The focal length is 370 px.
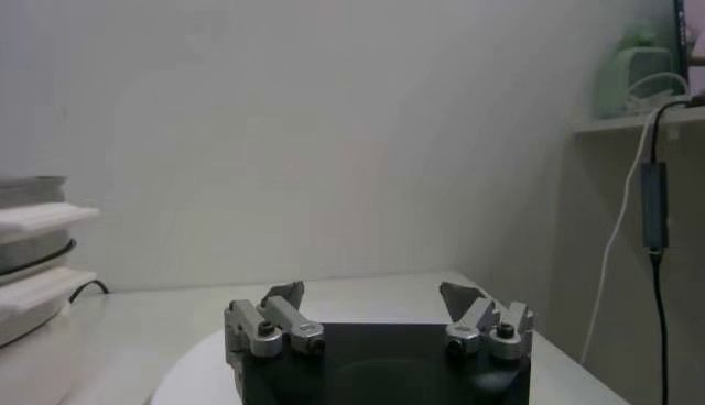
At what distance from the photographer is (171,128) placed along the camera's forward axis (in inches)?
24.97

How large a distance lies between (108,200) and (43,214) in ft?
1.300

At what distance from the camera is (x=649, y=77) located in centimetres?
62.3

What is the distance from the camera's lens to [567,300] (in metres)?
0.780

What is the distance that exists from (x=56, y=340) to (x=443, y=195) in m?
0.602

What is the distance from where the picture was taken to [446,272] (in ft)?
2.358

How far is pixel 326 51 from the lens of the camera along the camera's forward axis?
0.646 m

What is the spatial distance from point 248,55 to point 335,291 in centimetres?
43.6

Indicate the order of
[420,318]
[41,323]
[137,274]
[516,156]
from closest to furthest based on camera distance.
[41,323] → [420,318] → [137,274] → [516,156]

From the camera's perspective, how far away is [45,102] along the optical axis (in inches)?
23.98

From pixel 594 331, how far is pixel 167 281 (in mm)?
894

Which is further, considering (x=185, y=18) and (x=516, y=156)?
(x=516, y=156)

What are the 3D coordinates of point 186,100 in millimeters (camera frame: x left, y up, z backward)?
(295, 184, -630)

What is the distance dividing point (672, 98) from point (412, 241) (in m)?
0.486

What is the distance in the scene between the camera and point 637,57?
657mm

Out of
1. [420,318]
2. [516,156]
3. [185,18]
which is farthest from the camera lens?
[516,156]

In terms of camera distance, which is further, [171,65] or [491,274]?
[491,274]

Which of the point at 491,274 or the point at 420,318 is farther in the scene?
the point at 491,274

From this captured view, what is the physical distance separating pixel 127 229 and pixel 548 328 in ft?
2.836

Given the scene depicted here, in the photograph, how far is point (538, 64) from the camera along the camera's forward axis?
2.286 feet

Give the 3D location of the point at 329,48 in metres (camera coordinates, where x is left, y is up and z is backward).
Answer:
(0.047, 0.280, -0.646)

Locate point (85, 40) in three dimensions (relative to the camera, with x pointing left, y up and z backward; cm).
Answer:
(45.0, 27.6, -60.1)

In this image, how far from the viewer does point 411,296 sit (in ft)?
1.954
